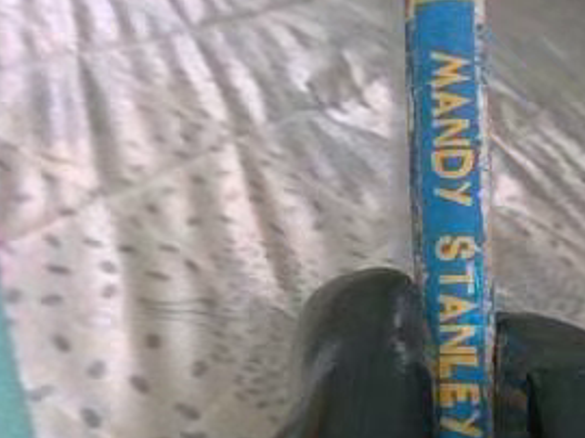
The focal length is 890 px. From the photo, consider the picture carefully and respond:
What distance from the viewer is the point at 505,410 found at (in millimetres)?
79

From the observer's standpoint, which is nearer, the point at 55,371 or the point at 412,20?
the point at 412,20

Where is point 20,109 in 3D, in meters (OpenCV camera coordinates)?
(-0.116, -0.047, 0.400)

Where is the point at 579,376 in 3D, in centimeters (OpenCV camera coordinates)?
(2.4, 1.3, 7.2)

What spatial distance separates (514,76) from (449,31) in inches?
25.60

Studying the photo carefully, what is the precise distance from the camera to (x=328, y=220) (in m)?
0.41

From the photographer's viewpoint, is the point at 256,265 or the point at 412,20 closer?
the point at 412,20

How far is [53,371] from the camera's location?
0.909 feet

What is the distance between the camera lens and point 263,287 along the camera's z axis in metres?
0.35

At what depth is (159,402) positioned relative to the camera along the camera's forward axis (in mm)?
279

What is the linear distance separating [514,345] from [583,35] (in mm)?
954

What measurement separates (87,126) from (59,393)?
0.547 ft

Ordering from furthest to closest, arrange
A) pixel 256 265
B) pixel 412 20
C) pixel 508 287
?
pixel 508 287, pixel 256 265, pixel 412 20

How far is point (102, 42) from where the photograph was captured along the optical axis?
48.4 centimetres

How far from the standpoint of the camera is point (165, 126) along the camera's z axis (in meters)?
0.43

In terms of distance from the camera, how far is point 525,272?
1.442ft

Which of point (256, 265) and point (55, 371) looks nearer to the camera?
point (55, 371)

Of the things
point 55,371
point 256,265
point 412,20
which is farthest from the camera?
point 256,265

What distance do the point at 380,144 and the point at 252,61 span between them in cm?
9.6

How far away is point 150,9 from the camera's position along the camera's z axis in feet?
1.79

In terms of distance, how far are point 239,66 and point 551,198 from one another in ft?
0.67

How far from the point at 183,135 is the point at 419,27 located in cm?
34.3

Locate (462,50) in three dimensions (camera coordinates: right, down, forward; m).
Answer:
(0.018, -0.018, 0.092)
